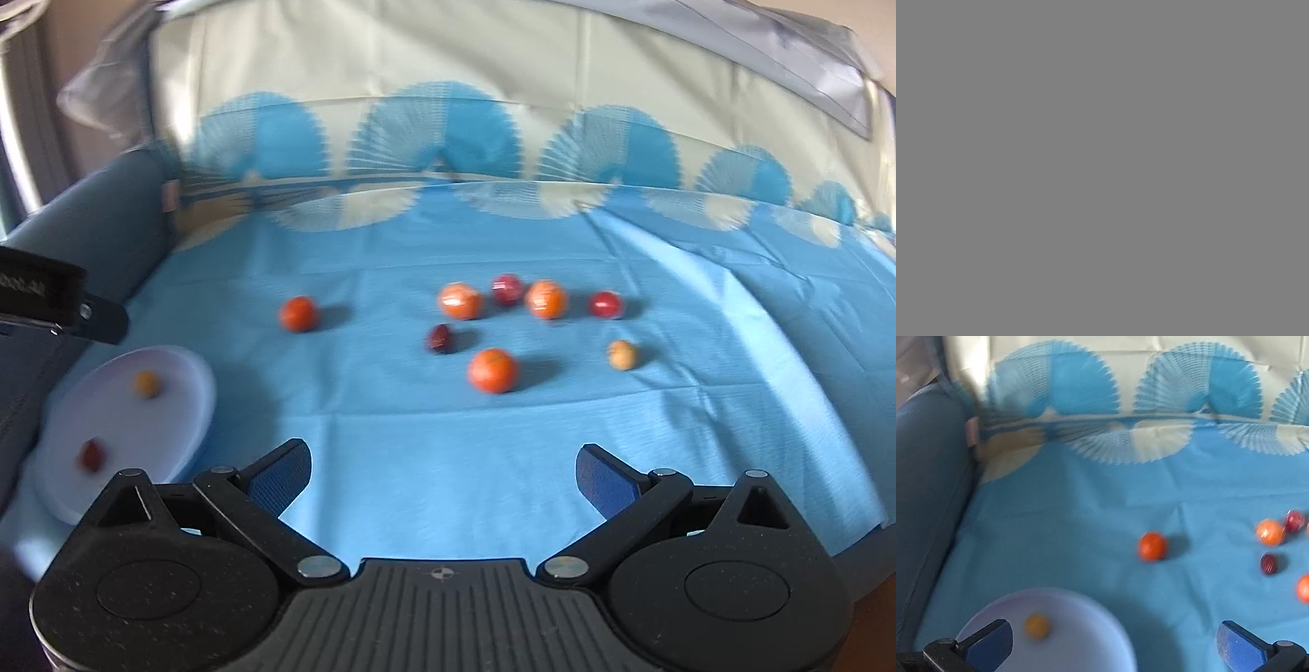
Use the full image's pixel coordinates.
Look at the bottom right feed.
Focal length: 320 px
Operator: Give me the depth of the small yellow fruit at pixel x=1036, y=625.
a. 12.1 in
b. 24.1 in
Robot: a.
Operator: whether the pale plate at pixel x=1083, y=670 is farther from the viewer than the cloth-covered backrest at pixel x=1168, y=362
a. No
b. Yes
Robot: a.
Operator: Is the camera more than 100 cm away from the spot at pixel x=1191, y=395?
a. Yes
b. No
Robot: b.
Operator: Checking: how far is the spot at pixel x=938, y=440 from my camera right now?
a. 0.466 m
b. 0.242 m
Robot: a.
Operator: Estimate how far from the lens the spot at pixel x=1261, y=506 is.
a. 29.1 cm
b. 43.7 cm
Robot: b.
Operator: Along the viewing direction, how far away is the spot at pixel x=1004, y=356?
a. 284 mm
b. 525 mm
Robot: b.
